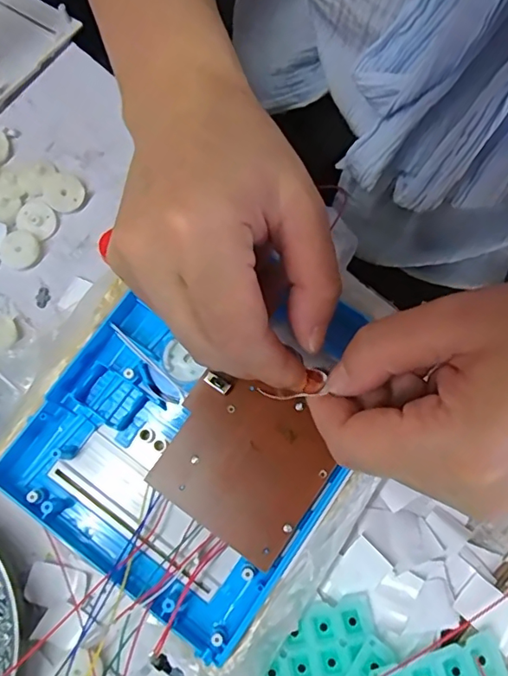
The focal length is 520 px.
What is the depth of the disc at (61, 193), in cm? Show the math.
Edge pixels: (42, 193), (86, 193)
Actual span ~ 2.7 cm
Span in pixels = 86 - 42 = 44 px
Depth = focal length * actual span / span in pixels = 520 * 2.7 / 44 = 31.9 cm
